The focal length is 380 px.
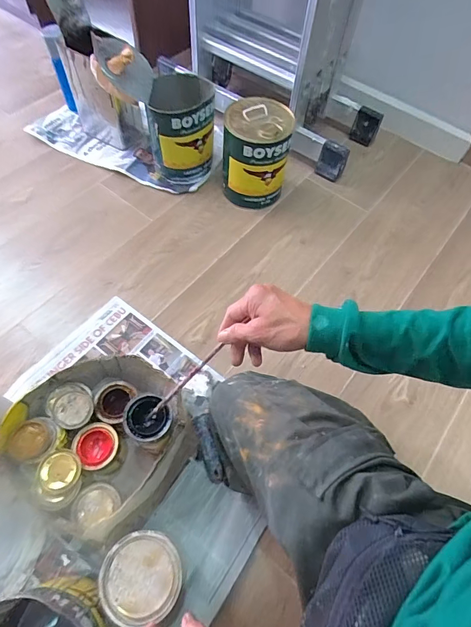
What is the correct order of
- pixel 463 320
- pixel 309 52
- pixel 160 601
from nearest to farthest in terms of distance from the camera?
pixel 463 320 → pixel 160 601 → pixel 309 52

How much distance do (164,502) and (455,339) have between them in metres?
0.523

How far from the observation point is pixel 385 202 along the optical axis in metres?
1.038

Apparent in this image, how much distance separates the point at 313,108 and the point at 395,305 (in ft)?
2.042

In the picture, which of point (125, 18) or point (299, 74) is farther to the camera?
point (125, 18)

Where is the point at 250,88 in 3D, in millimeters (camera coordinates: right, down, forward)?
(47, -718, 1195)

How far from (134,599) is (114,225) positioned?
0.760m

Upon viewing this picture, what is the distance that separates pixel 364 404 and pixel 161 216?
65.3 cm

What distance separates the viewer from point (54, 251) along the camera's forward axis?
901 mm

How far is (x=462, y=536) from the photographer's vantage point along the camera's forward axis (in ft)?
1.101

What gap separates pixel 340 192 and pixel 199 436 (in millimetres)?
758

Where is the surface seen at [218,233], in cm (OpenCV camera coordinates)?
(-4.3, -20.3, 95.6)

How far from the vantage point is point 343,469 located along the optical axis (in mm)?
446

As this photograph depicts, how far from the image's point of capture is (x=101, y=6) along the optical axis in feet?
3.790

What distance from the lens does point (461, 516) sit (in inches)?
15.55

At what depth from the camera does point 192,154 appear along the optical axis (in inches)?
37.40

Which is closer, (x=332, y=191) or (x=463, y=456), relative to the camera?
(x=463, y=456)

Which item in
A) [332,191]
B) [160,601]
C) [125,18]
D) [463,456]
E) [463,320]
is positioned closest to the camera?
[463,320]

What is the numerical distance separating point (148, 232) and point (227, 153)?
0.894ft

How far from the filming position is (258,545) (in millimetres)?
629

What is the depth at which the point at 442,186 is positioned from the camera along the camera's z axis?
1.089 meters

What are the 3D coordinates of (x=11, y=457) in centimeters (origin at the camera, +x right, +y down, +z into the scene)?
(-35.0, 22.5, 58.6)

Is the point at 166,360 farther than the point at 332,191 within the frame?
No
